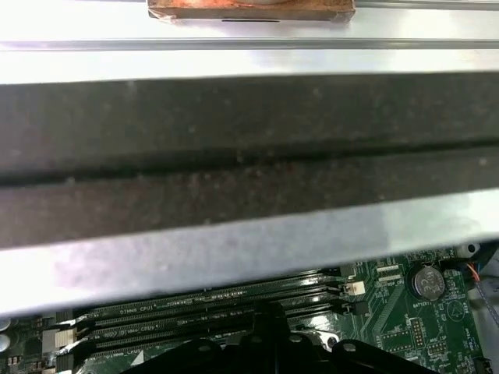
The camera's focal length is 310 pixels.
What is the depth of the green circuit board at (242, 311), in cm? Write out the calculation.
Physical span: about 22.2 cm
Edges: (90, 311), (470, 311)
Apparent span = 470 - 90 = 380 px
Depth = focal length * physical span / apparent span = 310 * 22.2 / 380 = 18.1 cm
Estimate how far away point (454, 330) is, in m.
0.186
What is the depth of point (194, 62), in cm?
22.0
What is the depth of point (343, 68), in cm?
23.8
